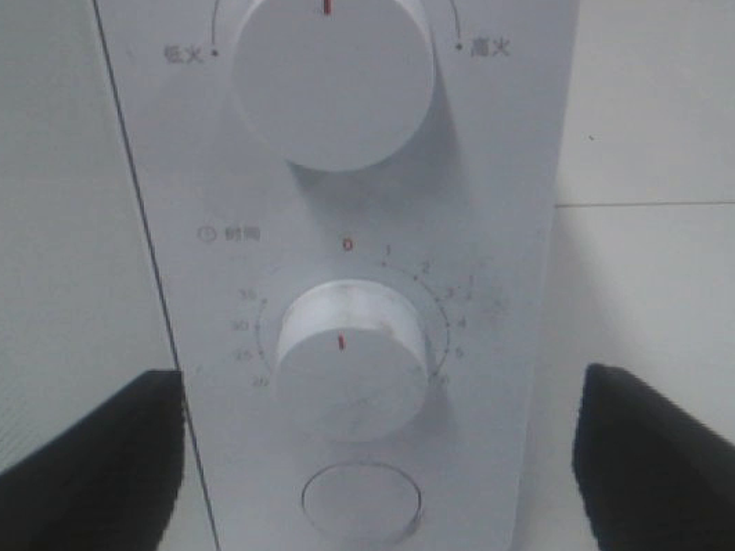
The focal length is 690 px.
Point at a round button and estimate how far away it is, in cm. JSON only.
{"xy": [360, 501], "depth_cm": 20.4}
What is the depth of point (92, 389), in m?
0.18
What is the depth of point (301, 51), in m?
0.12
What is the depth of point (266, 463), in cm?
19.5
